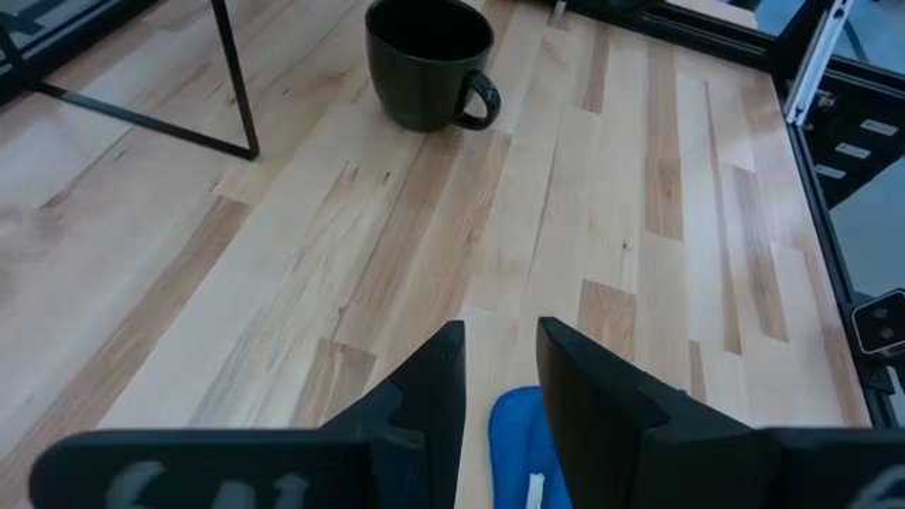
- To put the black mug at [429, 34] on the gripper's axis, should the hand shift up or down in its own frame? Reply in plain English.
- For pointing at the black mug at [429, 34], the required vertical shift in the gripper frame is up.
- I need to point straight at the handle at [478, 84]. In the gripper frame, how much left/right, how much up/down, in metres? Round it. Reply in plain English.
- The alignment correction needed for the handle at [478, 84] in gripper coordinates is 0.01 m to the right and 0.06 m up.
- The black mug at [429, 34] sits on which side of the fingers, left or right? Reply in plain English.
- Aligning the TCP with the black mug at [429, 34] requires a shift to the left.
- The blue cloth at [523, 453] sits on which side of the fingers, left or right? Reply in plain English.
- Aligning the TCP with the blue cloth at [523, 453] requires a shift to the right.
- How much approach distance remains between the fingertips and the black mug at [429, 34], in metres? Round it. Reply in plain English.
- Moving straight along its axis, the tool tip reaches the level of the black mug at [429, 34] after 0.39 m.
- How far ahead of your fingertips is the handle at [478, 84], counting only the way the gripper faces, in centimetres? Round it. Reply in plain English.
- Along where the gripper points, the separation between its tips and the handle at [478, 84] is 32 cm.
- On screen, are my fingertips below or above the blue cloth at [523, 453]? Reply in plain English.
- In the image, the fingertips are above the blue cloth at [523, 453].
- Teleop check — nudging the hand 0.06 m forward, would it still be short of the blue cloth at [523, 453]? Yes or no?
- yes
